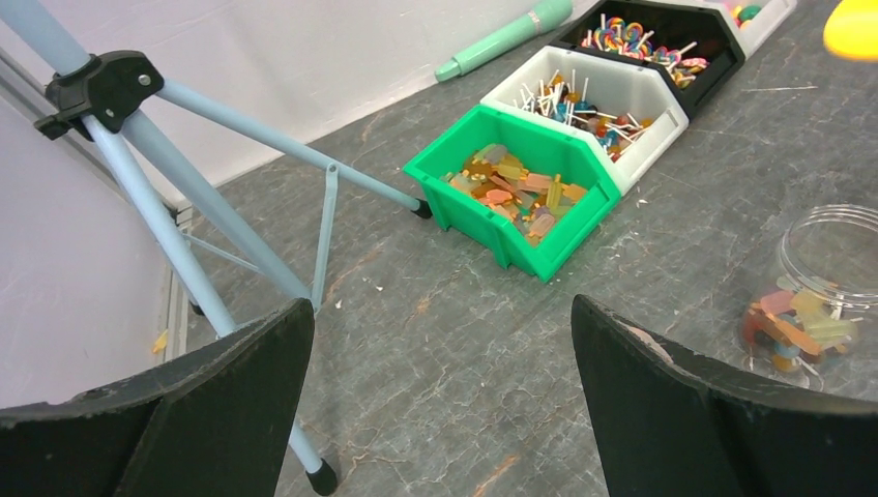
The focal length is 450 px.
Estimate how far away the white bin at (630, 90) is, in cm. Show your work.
True span ~ 18.4 cm
Opposite edges: (528, 61), (665, 149)
Apparent span = sqrt((665 - 528)**2 + (149 - 61)**2) = 163 px
Depth = focal length * true span / apparent span = 450 * 18.4 / 163 = 50.8 cm
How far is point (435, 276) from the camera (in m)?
0.47
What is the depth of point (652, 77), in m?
0.45
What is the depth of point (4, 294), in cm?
41.2
